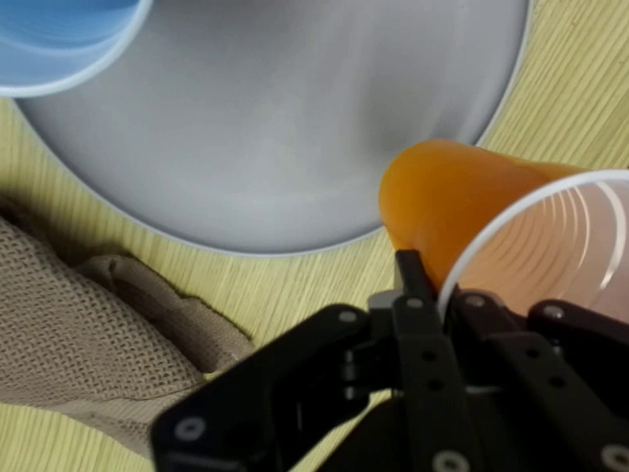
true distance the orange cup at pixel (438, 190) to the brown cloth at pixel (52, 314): 23.3 cm
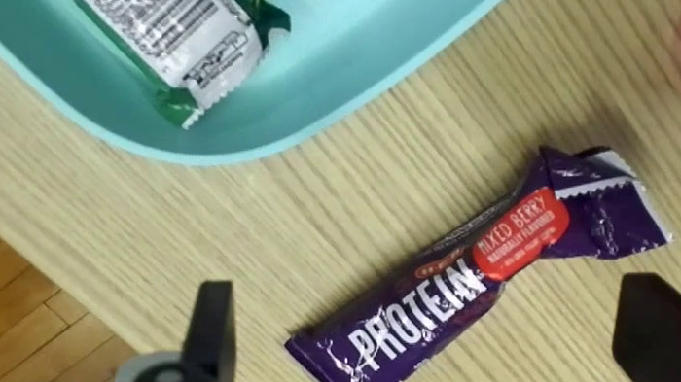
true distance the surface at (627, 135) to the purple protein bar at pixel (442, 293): 9.0 cm
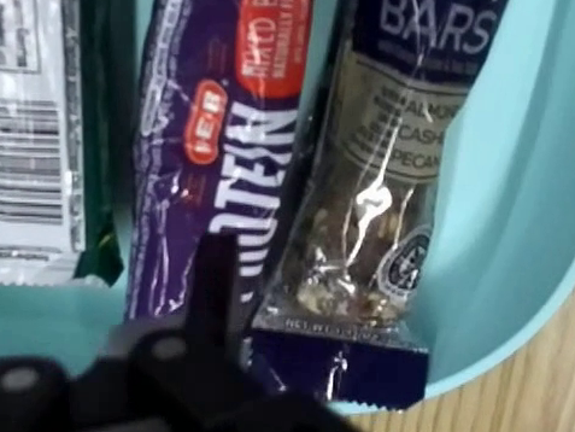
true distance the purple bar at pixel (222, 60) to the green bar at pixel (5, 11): 4.6 cm
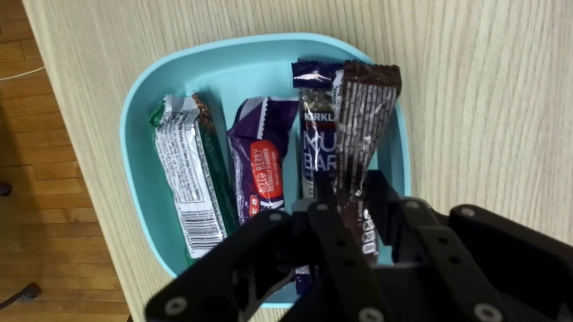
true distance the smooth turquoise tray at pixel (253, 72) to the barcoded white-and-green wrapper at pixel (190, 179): 8.2 cm
